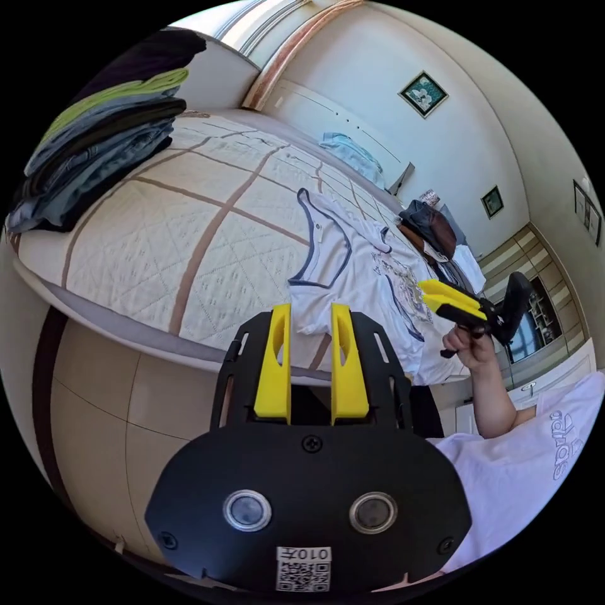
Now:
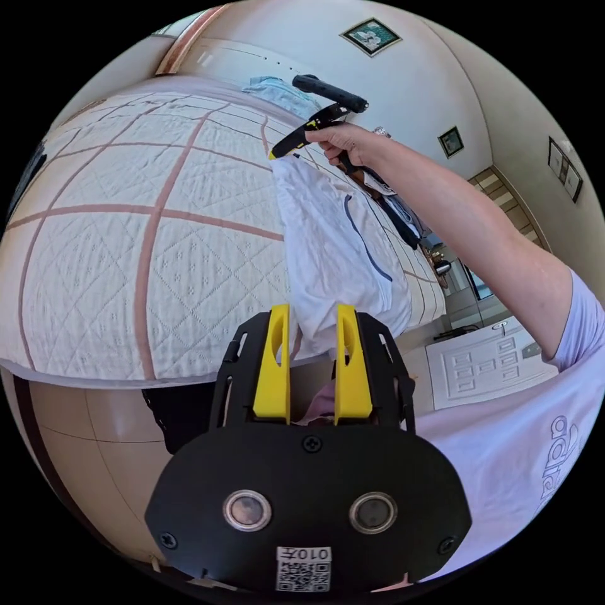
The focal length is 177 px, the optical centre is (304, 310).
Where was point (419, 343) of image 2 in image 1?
[450, 404]
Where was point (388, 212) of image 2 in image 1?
[439, 274]
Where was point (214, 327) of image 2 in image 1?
hidden
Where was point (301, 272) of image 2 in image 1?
[401, 325]
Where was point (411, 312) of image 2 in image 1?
[454, 366]
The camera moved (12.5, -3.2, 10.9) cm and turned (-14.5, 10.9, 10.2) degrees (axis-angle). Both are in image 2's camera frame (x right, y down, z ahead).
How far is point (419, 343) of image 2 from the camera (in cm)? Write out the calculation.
In image 1: (450, 404)
Lens distortion: too large to triangulate
Estimated depth ≈ 197.9 cm
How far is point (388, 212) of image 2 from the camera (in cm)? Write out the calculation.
In image 1: (439, 274)
Lens distortion: too large to triangulate
Estimated depth ≈ 74.0 cm
